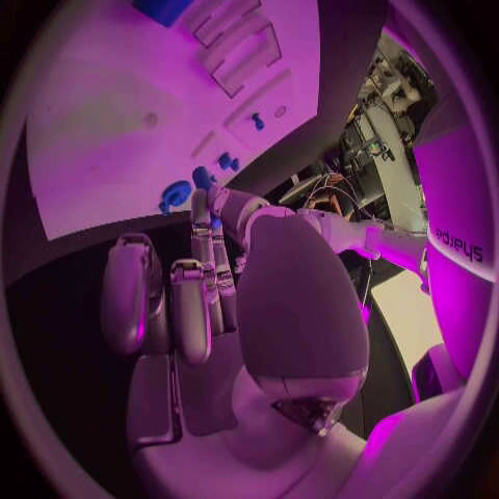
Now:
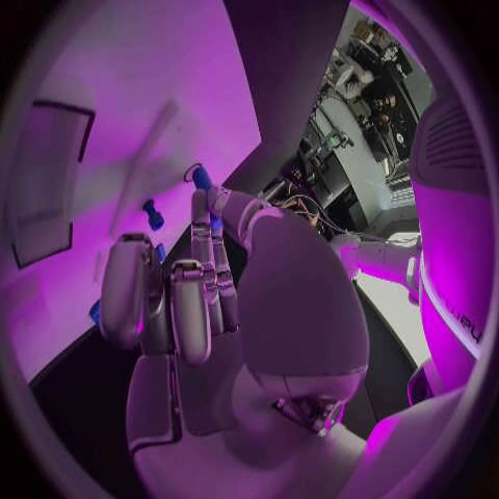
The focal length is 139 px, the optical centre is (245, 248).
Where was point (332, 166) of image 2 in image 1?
[369, 172]
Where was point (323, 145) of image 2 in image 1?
[364, 149]
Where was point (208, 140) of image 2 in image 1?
[293, 97]
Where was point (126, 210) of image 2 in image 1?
[246, 110]
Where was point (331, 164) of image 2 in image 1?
[368, 170]
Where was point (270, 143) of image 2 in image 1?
[321, 121]
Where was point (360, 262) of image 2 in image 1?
[381, 248]
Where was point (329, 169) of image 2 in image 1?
[366, 174]
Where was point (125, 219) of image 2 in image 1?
[242, 116]
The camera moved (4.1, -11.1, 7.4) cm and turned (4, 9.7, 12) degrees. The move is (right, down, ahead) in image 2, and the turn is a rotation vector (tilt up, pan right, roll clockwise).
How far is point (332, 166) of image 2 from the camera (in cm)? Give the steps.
Match in image 1: (369, 172)
Lens distortion: too large to triangulate
Depth by eye ≈ 120.1 cm
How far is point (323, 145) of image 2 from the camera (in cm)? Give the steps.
Match in image 1: (364, 149)
Lens distortion: too large to triangulate
Depth by eye ≈ 114.7 cm
